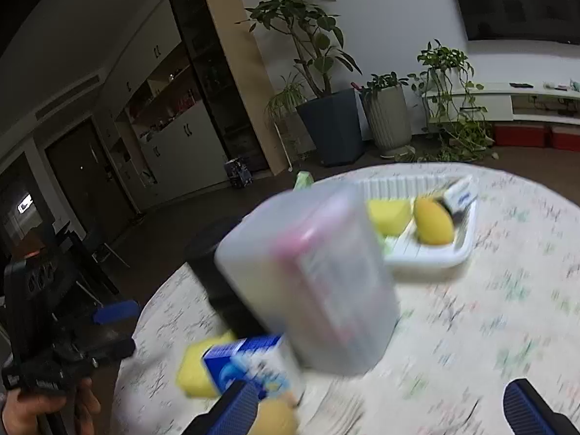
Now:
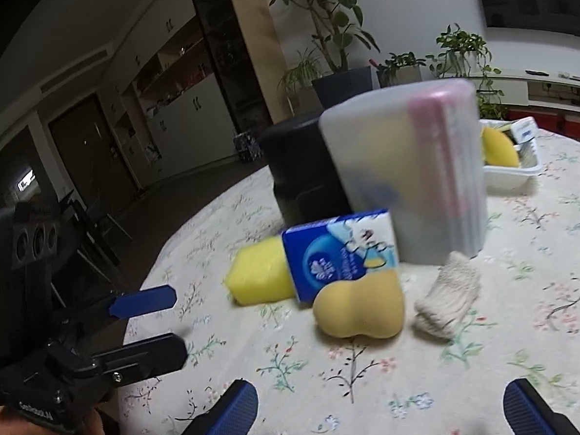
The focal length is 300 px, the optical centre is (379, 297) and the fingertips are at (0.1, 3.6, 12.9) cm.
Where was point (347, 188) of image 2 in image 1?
[252, 313]
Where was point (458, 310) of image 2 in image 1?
out of view
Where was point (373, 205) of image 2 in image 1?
[274, 327]
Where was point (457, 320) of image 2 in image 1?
out of view
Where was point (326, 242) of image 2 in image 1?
[232, 369]
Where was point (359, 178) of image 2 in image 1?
[257, 308]
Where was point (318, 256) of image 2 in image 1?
[231, 376]
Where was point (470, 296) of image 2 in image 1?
[346, 421]
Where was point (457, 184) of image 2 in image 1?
[331, 320]
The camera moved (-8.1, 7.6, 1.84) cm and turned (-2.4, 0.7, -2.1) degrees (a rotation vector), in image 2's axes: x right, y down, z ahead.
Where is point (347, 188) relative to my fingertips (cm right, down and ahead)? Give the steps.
Same point in image 1: (252, 313)
Lens distortion: small
With the camera's turn undone = (252, 313) rotated by (2.4, -0.7, 2.1) degrees = (248, 296)
Disparity in y = 296 − 188 = 108 px
Pixels from centre = 296 − 297 = -1 px
Depth = (focal length × move down − pixels from centre × move ahead) / disparity = (300 × 7.6 − (-1) × 1.84) / 108 = (2280 − (-1.84)) / 108 = 2281.84 / 108 = 21.1 cm
Right of the camera ≈ -2.4 cm
Down from the camera ≈ -8.1 cm
From the fingertips = (right, down, depth) − fingertips = (-2.4, -8.1, 21.1) − (0.1, 3.6, 12.9) = (-2.5, -11.7, 8.2) cm
Between the fingers? no
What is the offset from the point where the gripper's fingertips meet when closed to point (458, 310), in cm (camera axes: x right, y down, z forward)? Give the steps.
Same point in image 1: out of view, so can't triangulate
Estimated depth ≈ 16.5 cm
Right of the camera ≈ 4.5 cm
Down from the camera ≈ 0.7 cm
From the fingertips = (right, down, depth) − fingertips = (4.5, 0.7, 16.5) − (0.1, 3.6, 12.9) = (4.4, -2.9, 3.6) cm
Between the fingers? no
